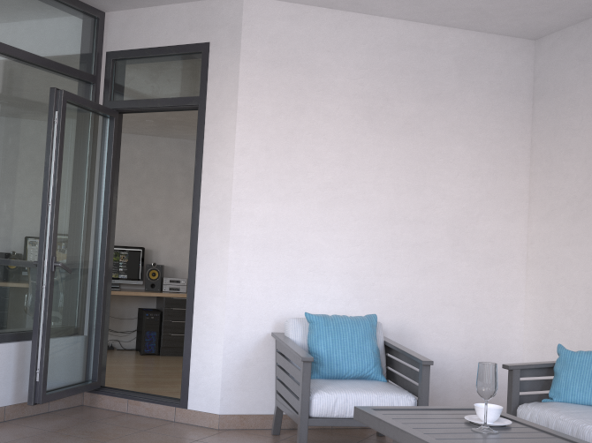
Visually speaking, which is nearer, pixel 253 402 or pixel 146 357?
pixel 253 402

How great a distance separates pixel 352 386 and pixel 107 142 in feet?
8.15

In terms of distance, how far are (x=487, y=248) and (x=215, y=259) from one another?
204 cm

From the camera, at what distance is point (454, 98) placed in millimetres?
5770

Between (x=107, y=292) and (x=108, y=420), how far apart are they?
3.25 feet

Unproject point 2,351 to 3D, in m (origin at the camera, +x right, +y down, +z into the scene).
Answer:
(-1.87, 0.83, 4.91)

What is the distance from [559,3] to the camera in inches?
203

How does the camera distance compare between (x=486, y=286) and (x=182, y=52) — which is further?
(x=486, y=286)

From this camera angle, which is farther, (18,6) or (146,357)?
(146,357)

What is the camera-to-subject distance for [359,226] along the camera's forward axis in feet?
18.0

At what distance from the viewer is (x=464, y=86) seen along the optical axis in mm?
5801

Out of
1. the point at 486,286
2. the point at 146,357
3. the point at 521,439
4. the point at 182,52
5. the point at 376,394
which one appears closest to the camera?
the point at 521,439

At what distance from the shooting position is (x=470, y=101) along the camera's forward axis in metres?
5.82

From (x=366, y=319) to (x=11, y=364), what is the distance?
230 cm

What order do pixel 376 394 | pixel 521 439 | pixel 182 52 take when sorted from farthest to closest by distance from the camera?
pixel 182 52, pixel 376 394, pixel 521 439

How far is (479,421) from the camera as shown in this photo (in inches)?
139

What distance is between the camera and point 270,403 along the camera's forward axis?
17.2 ft

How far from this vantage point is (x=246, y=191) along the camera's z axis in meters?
5.23

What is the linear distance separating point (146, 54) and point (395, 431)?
344cm

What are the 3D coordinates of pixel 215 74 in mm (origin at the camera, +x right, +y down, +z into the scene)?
(-552, -1003, 5316)

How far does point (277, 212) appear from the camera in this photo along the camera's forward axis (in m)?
5.30

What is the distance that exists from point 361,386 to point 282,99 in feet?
6.52

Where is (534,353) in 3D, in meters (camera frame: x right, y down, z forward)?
(1.72, 0.96, 5.78)
